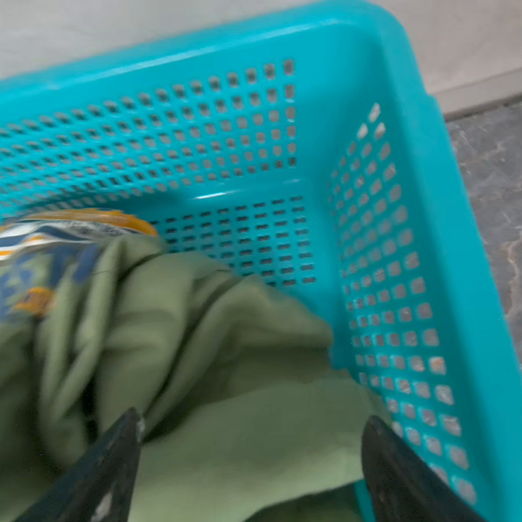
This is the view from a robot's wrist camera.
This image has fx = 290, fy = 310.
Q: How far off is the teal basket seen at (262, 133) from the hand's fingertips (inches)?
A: Estimated at 6.7 inches.
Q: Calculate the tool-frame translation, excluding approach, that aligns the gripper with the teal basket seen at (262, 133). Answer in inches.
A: It's 0.4 inches right and 2.8 inches up in the gripper's frame.
